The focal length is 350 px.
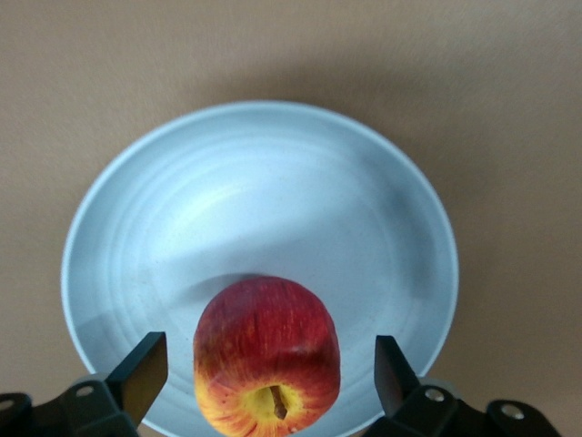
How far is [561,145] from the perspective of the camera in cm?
18.9

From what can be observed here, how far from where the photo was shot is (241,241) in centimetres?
18.8

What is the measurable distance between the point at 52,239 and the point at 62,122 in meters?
0.06

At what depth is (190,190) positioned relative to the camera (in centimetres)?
17.6

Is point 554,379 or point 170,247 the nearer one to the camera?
point 170,247

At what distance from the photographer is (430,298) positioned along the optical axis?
0.626 ft

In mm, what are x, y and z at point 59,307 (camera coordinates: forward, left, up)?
(199, 134, -48)

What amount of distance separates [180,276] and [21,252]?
86mm

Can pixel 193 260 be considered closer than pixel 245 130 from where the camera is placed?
No

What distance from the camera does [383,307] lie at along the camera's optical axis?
20.0cm

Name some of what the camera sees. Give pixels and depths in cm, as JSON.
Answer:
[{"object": "pale blue plate", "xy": [182, 200], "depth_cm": 17.8}, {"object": "apple", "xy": [266, 357], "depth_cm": 14.0}]

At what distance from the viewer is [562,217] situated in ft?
0.66

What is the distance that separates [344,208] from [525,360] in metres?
0.17

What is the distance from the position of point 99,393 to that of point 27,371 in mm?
154

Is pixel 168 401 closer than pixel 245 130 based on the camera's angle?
No

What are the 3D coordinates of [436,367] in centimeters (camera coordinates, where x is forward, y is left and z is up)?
(22.9, -9.3, -9.5)

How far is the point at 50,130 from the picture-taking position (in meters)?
0.17

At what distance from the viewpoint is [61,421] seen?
96 millimetres
